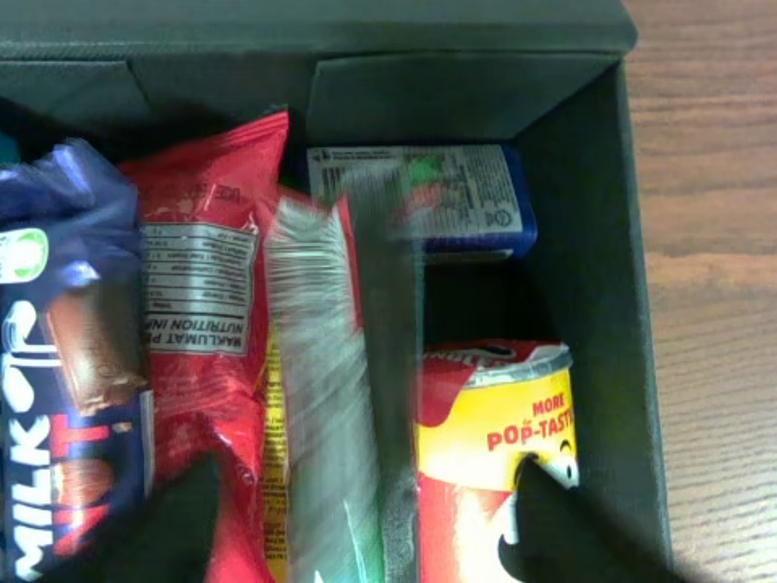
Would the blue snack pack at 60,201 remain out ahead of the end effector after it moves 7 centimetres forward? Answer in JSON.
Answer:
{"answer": false}
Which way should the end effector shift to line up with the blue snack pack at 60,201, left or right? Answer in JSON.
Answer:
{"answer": "left"}
